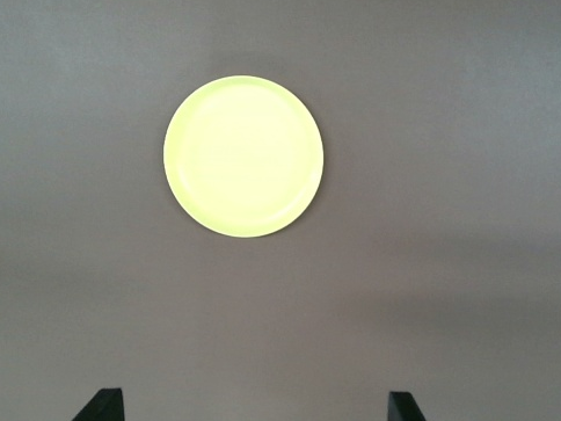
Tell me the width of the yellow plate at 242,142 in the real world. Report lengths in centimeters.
19 centimeters
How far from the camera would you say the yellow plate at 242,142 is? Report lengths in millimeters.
532 millimeters
